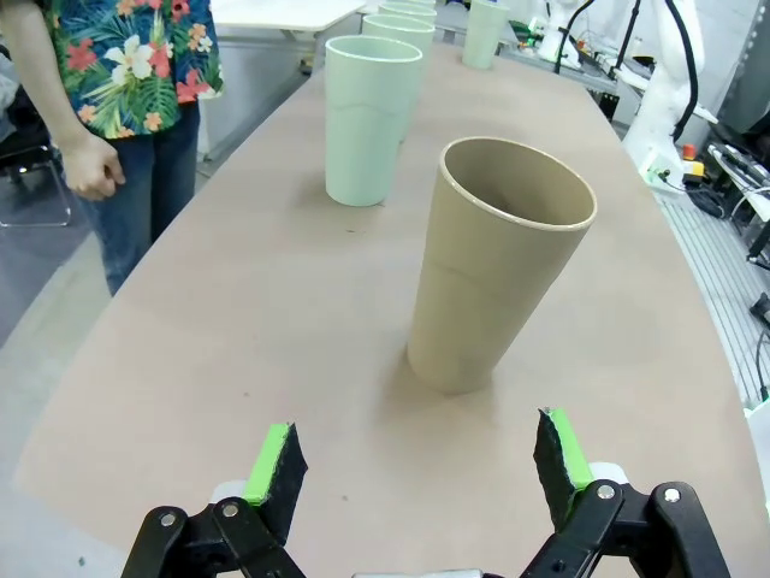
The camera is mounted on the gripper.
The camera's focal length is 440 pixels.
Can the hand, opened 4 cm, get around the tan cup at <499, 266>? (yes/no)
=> no
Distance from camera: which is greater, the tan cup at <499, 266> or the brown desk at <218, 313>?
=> the brown desk
